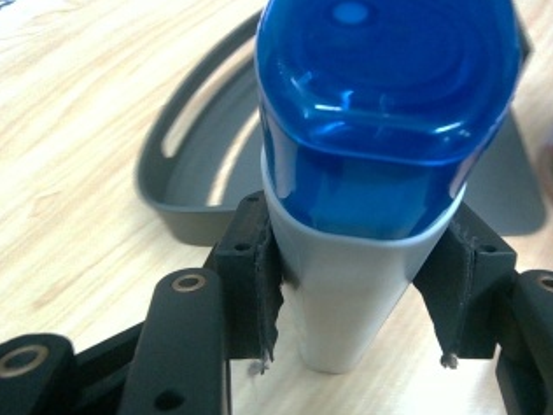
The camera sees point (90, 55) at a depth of 33 centimeters.
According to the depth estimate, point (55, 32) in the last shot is 35 centimeters from the camera.
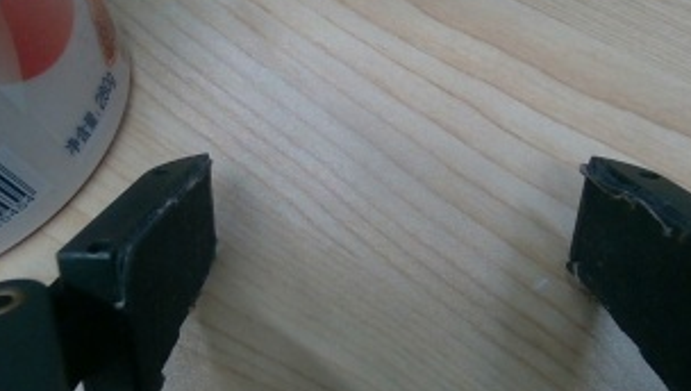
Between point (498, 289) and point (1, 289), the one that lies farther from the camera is point (498, 289).
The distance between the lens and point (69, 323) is 6 centimeters.
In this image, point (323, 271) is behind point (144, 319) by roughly 4 centimeters.
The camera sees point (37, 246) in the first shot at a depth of 24 centimeters.
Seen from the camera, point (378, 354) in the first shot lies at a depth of 18 centimeters.
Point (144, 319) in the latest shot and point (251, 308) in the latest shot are 4 centimeters apart.
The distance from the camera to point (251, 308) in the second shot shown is 10 centimeters.
